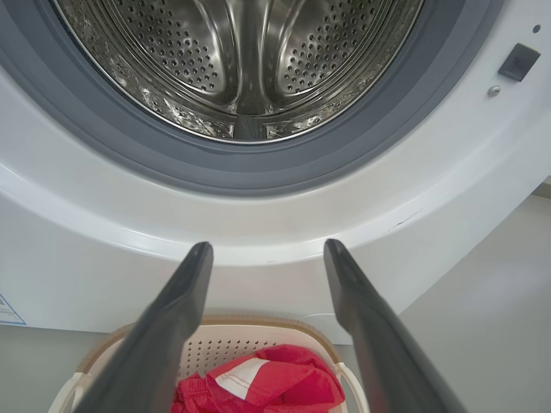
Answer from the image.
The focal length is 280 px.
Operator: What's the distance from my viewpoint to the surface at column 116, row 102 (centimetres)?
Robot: 24.4 cm
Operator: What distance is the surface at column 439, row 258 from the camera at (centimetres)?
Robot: 31.1 cm
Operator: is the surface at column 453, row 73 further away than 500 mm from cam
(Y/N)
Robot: N
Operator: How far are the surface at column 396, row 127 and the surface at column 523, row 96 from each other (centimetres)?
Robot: 9.3 cm
